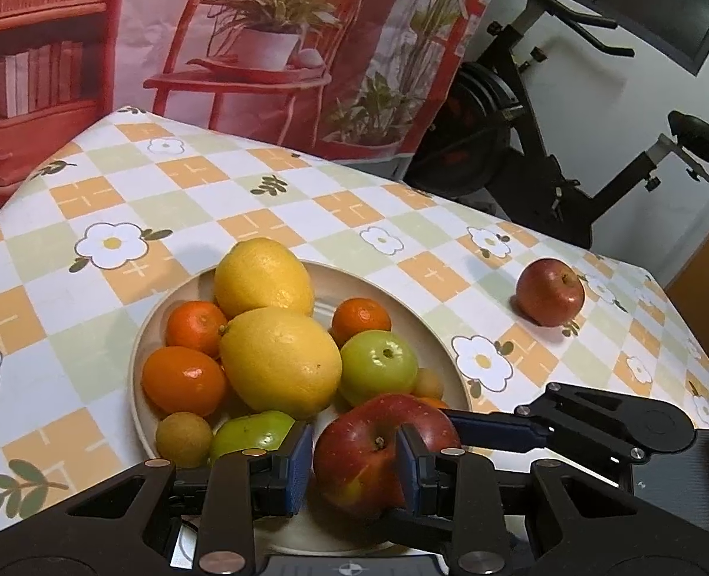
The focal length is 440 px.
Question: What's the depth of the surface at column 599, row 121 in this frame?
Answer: About 130.1 cm from the camera.

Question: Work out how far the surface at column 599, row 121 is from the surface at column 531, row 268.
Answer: Roughly 128.8 cm in a straight line.

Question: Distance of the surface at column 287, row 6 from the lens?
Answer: Somewhere near 71.5 cm.

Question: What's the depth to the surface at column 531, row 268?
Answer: About 38.3 cm from the camera.

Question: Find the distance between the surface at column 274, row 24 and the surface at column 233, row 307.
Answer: I'd say 72.0 cm.

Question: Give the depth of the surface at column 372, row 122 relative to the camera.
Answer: Roughly 116.0 cm.

